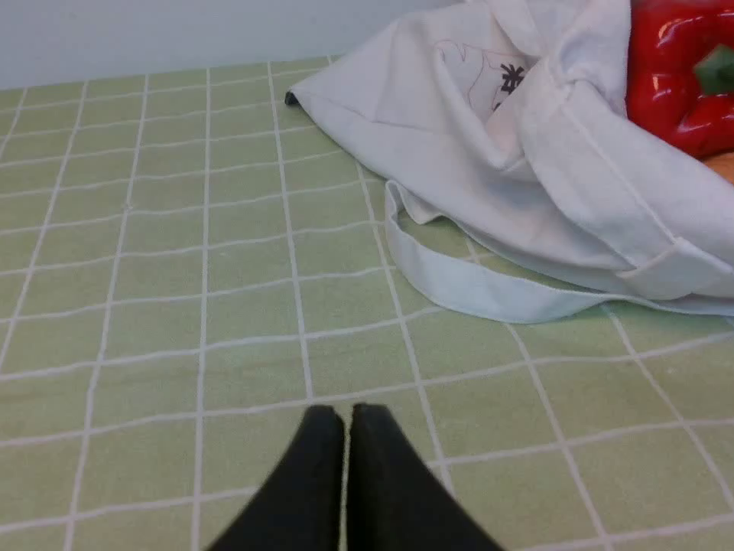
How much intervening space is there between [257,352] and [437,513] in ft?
0.789

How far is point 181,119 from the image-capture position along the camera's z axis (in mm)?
481

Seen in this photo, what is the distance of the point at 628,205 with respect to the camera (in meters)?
0.269

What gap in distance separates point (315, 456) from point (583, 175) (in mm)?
217

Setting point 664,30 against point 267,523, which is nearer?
point 267,523

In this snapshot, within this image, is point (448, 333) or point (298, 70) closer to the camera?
point (448, 333)

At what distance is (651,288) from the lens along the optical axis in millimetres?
294

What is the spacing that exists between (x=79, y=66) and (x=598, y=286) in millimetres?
413

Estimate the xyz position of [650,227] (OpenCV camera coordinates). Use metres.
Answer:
(0.106, -0.018, 0.267)

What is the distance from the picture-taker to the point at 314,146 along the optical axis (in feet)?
1.481

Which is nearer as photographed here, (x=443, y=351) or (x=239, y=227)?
(x=443, y=351)

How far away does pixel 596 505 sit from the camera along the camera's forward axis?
257 mm

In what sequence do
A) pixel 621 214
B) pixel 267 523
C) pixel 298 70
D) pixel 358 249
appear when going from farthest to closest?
pixel 298 70 > pixel 358 249 > pixel 621 214 > pixel 267 523

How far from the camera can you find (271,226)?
38.8 cm

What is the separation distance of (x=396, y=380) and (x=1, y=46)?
40.3cm

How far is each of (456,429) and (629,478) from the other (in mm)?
66

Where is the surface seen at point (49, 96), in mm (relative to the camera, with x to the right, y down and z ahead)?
(-238, -134, 510)

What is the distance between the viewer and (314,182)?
1.379 ft

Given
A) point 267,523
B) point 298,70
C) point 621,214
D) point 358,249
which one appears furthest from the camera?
point 298,70

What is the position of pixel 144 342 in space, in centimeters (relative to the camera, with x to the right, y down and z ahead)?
(-10.5, 3.2, 32.0)

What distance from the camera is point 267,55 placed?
0.539 meters

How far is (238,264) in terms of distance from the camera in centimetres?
36.3

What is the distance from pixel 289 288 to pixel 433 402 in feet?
0.325
